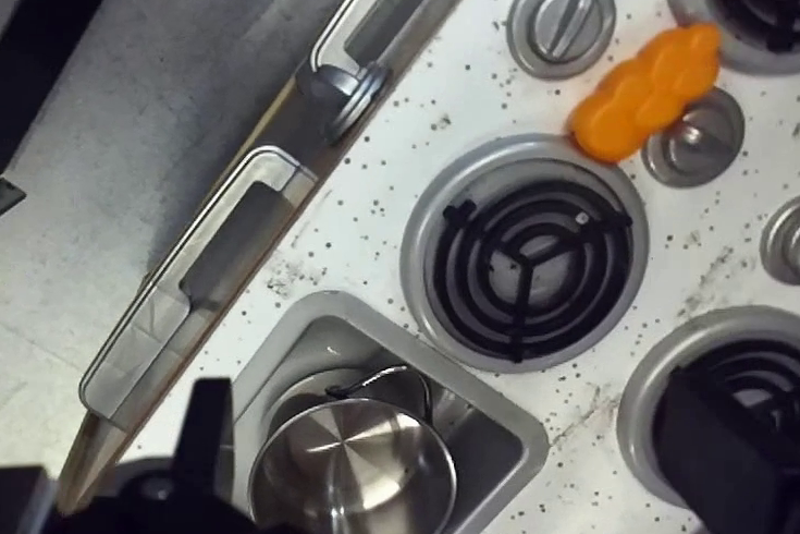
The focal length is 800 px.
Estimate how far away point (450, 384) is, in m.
0.475
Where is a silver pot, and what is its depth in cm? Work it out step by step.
Location: (355, 466)
Edge pixels: (269, 439), (449, 516)
Span in the image = sqrt((449 - 269)^2 + (516 - 439)^2) = 196 px
True span: about 12.7 cm
Depth = focal length * true span / span in the image = 800 * 12.7 / 196 = 51.8 cm
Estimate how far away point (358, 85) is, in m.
0.476
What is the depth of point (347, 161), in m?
0.422
